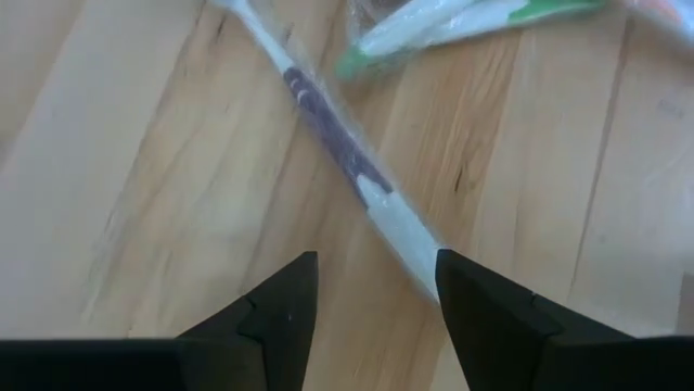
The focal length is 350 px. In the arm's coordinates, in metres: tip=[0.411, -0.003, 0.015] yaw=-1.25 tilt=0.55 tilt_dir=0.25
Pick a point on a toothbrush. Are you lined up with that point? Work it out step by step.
Toothbrush: pixel (394, 217)
Spot straight below the gripper: (374, 261)
Offset right in the picture ≈ 0.008 m
Offset up in the picture ≈ 0.016 m
Picture right, in the arm's axes = (cos(yaw), sin(yaw)) = (cos(-1.25), sin(-1.25)) = (0.315, -0.949)
Picture up, in the arm's axes = (-sin(yaw), cos(yaw)) = (0.949, 0.315)
Move = offset right × picture right + offset up × picture up = 0.008 × (0.315, -0.949) + 0.016 × (0.949, 0.315) = (0.018, -0.003) m
Target = tip + move = (0.411, -0.003) + (0.018, -0.003) = (0.429, -0.006) m
Distance to move = √(0.018² + (-0.003)²) = 0.018 m
Lined up (within 0.02 m)? 0.018 < 0.02, so yes
